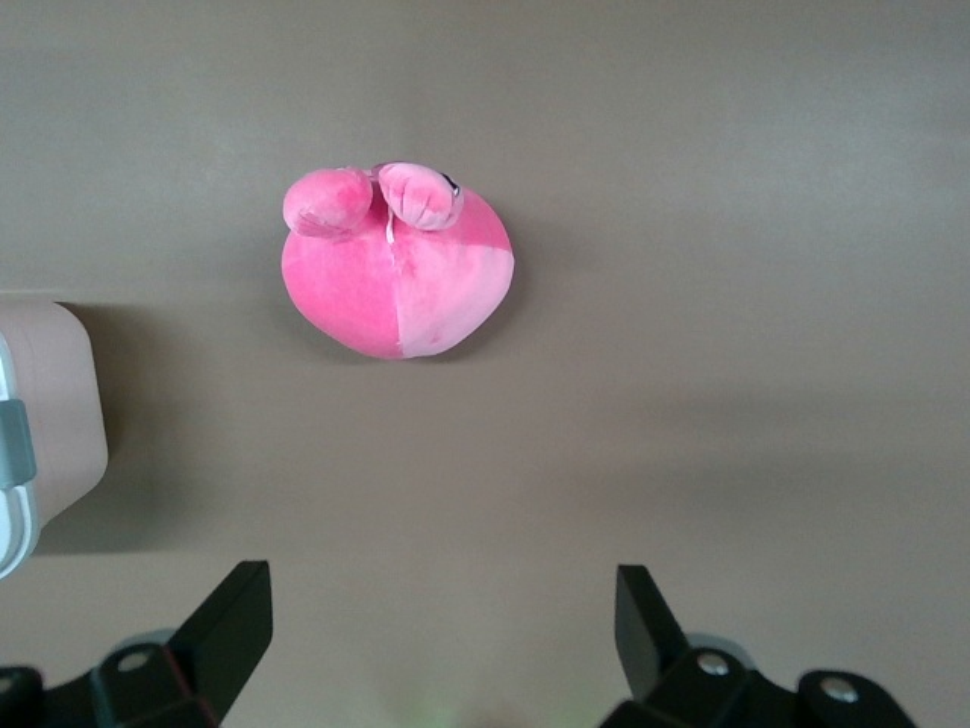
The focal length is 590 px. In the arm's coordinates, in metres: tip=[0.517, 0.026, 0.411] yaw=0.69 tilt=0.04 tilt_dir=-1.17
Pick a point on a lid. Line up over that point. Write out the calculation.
Lid: at (18, 466)
Going straight down, the gripper lands at: (478, 362)
Gap right in the picture ≈ -0.340 m
Gap up in the picture ≈ -0.051 m
Picture right, in the arm's axes = (cos(yaw), sin(yaw)) = (cos(0.69), sin(0.69)) = (0.771, 0.637)
Picture up, in the arm's axes = (-sin(yaw), cos(yaw)) = (-0.637, 0.771)
Move = gap right * picture right + gap up * picture up = -0.340 * (0.771, 0.637) + (-0.051) * (-0.637, 0.771) = (-0.230, -0.256) m
Goal = tip + move = (0.517, 0.026) + (-0.230, -0.256) = (0.287, -0.230) m
Distance to move = sqrt((-0.230)^2 + (-0.256)^2) = 0.344 m
Lined up before the move (within 0.02 m)? 0.344 >= 0.02, so no
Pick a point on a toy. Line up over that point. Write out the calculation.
Toy: at (399, 261)
Going straight down, the gripper lands at: (478, 362)
Gap right in the picture ≈ -0.050 m
Gap up in the picture ≈ 0.093 m
Picture right, in the arm's axes = (cos(yaw), sin(yaw)) = (cos(0.69), sin(0.69)) = (0.771, 0.637)
Picture up, in the arm's axes = (-sin(yaw), cos(yaw)) = (-0.637, 0.771)
Move = gap right * picture right + gap up * picture up = -0.050 * (0.771, 0.637) + 0.093 * (-0.637, 0.771) = (-0.098, 0.040) m
Goal = tip + move = (0.517, 0.026) + (-0.098, 0.040) = (0.419, 0.066) m
Distance to move = sqrt((-0.098)^2 + 0.040^2) = 0.106 m
Lined up before the move (within 0.02 m)? 0.106 >= 0.02, so no
